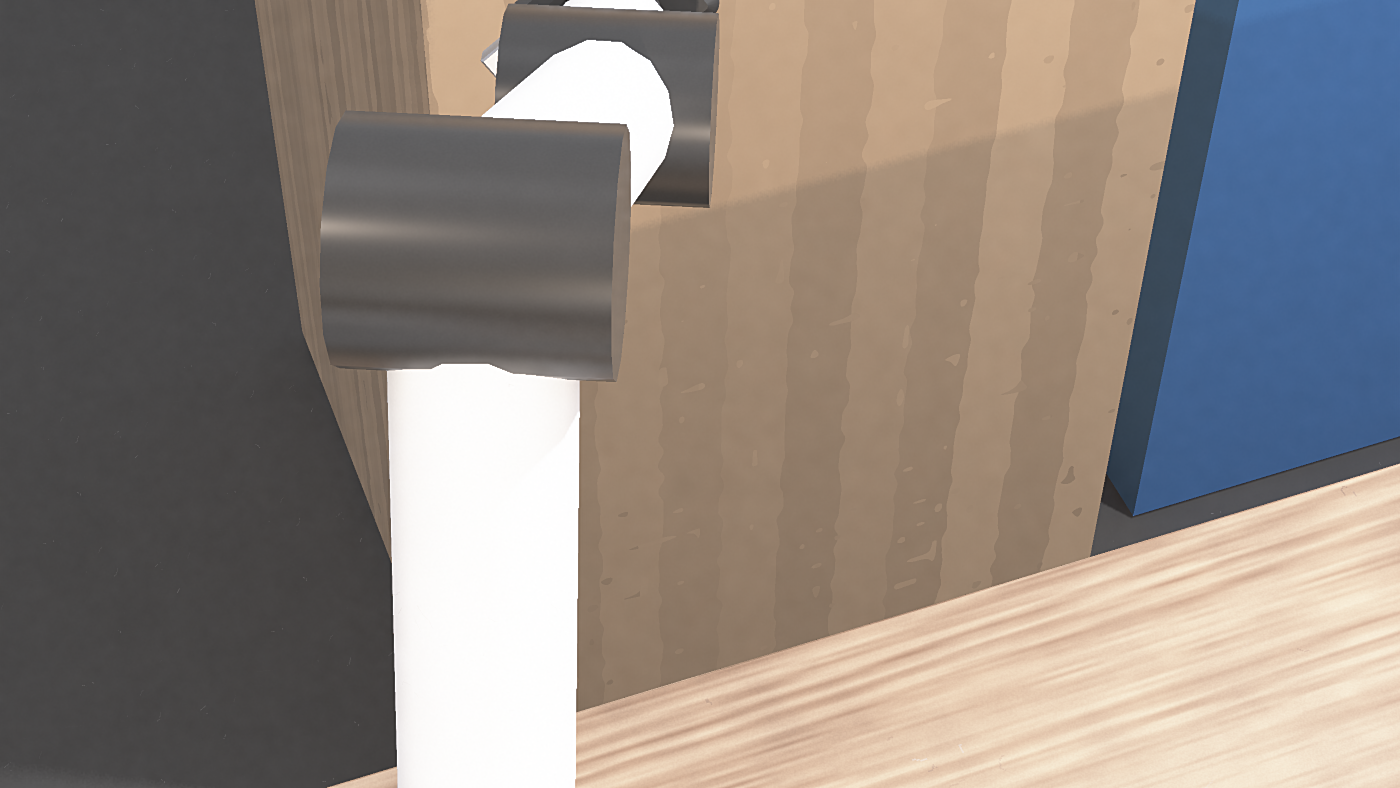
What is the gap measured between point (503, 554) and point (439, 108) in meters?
0.821

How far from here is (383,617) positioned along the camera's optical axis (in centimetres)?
222.3

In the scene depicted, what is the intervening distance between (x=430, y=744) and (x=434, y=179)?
180 millimetres

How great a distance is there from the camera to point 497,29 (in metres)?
1.518

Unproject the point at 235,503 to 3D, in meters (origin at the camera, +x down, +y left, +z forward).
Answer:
(0.094, 0.401, 2.304)

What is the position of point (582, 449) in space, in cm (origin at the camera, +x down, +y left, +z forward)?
(3.8, 8.0, 181.0)

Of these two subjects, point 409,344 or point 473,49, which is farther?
point 473,49

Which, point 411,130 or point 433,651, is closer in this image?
point 411,130

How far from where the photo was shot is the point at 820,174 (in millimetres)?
1702

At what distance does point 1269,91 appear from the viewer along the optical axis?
1.963 meters

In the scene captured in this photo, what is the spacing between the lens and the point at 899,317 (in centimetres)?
183.3

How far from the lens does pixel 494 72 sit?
1.156m

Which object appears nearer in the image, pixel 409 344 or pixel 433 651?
pixel 409 344

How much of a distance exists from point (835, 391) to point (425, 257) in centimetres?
117.0

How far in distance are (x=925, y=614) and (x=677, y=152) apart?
0.822 ft

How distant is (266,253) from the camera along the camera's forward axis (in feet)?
8.234

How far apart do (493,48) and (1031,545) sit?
1034mm

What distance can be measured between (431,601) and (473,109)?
821mm

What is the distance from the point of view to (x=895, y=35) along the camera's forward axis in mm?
1637

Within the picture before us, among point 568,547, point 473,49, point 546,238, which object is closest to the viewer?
point 546,238

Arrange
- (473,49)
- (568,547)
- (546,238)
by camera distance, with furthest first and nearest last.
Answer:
(473,49) → (568,547) → (546,238)

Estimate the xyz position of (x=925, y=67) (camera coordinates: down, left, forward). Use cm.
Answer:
(-20.4, -14.1, 166.7)

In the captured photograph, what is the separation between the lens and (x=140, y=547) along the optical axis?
2.270m
